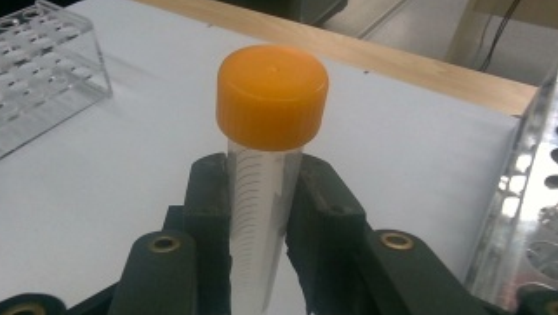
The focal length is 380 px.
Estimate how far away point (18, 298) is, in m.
0.062
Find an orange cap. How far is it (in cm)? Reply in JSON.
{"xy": [273, 77], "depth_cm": 6.5}
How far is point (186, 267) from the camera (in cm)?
6.7
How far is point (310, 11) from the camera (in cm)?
162.7
